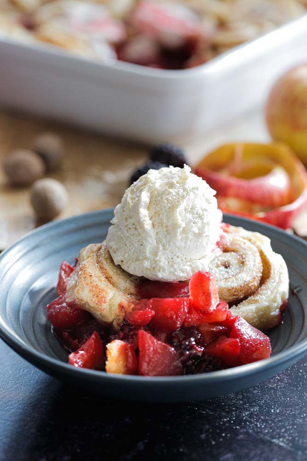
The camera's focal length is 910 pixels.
Along the camera's viewing axis, the vanilla ice cream scoop is 43.8 centimetres out.
The camera sees pixel (266,274) at a depth of 47.0 centimetres.
In this image, the depth of pixel (258,289) is roughly 45.9 centimetres.
Pixel (101,293) is at a depth of 43.6 centimetres.
From the viewpoint of this photo, pixel (150,395) is 38.3 centimetres away.
